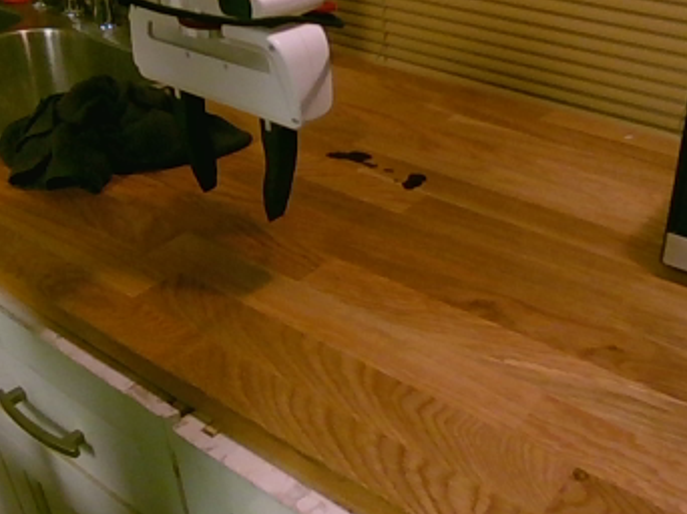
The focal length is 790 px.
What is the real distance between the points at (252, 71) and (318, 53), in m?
0.054
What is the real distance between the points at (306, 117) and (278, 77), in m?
0.035
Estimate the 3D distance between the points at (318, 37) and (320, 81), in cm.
3.1
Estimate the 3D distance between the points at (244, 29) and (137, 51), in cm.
15.7
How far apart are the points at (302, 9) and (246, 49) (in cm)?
5.7
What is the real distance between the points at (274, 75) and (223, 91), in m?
0.064
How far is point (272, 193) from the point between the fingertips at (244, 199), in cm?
5.8
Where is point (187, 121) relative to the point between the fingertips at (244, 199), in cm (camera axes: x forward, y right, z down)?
-1.5, -4.4, -6.6
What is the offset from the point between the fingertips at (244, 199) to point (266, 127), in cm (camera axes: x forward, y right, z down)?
-7.7, 3.4, -5.3
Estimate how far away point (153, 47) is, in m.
0.651
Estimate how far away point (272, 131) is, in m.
0.612
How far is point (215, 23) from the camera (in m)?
0.583
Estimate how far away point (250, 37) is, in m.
0.566
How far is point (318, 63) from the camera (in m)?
0.573
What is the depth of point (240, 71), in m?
0.595
